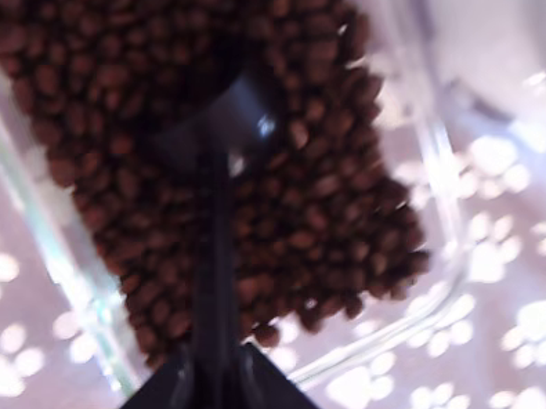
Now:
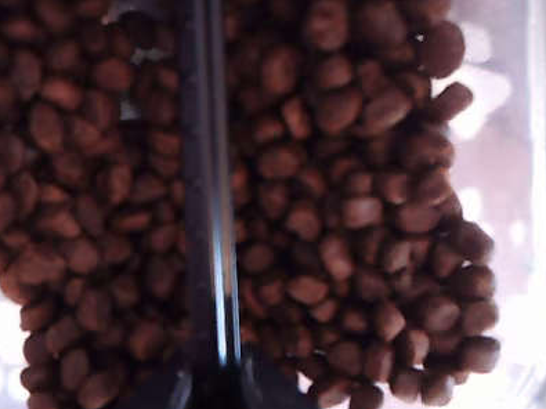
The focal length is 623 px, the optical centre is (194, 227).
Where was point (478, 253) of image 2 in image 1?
[405, 196]
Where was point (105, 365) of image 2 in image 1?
[179, 308]
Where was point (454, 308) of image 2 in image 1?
[396, 233]
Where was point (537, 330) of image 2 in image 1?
[477, 258]
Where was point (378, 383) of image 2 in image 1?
[358, 294]
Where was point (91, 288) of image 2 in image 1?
[163, 258]
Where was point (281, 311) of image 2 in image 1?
[287, 259]
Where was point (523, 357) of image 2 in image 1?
[471, 279]
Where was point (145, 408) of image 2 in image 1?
on the gripper
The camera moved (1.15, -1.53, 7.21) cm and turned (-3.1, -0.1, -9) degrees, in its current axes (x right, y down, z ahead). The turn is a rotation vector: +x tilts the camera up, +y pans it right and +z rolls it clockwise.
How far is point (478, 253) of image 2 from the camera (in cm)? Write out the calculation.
Match in image 1: (405, 196)
Lens distortion: small
With the camera's turn undone = (405, 196) rotated by (3.1, 0.1, 9) degrees = (412, 196)
Shift in x = 412 - 478 = -66 px
Pixels from centre = 412 - 194 = 218 px
Depth = (focal length × move right - pixels from centre × move ahead) / shift = (623 × 1.15 - 218 × 7.21) / (-66) = (716.45 - 1571.78) / (-66) = -855.33 / (-66) = 13.0 cm
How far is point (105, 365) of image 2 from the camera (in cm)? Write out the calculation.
Match in image 1: (179, 308)
Lens distortion: small
With the camera's turn undone = (179, 308) rotated by (3.1, 0.1, 9) degrees = (170, 271)
Shift in y = 271 - 365 = -94 px
Pixels from centre = 271 - 227 = 44 px
Depth = (focal length × move down - pixels from centre × move ahead) / shift = (623 × (-1.53) - 44 × 7.21) / (-94) = (-953.19 - 317.24) / (-94) = -1270.43 / (-94) = 13.5 cm
